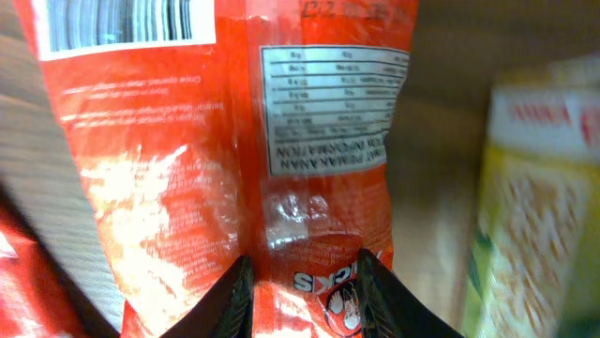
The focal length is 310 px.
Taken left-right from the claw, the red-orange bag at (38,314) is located 0.095m to the left.
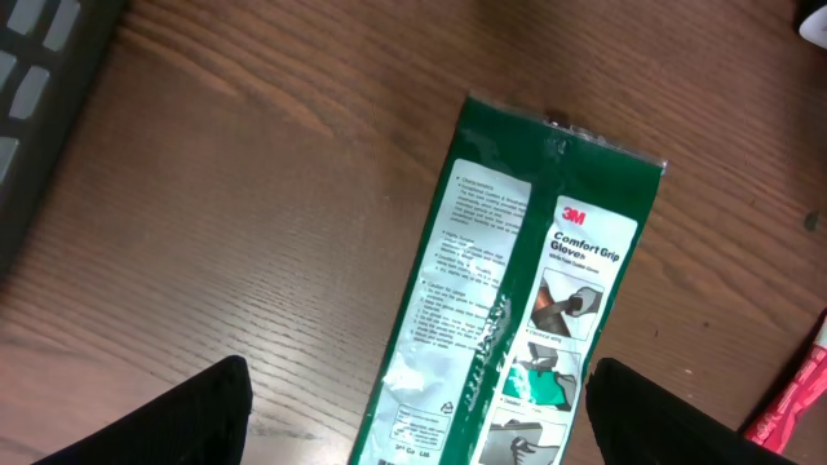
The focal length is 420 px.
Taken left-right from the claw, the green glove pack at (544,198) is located 0.081m to the right.
